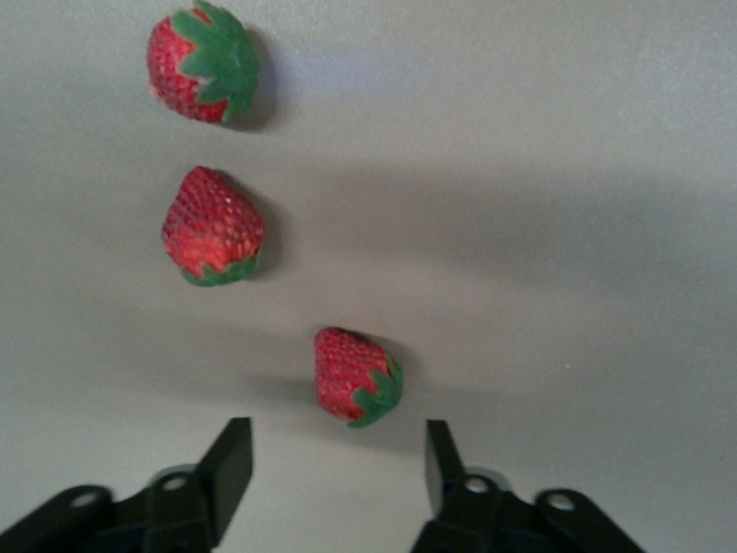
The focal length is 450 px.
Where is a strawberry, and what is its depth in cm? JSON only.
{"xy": [203, 60], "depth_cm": 12.0}
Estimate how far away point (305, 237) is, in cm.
16.3
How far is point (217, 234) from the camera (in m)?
0.139
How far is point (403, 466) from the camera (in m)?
0.199
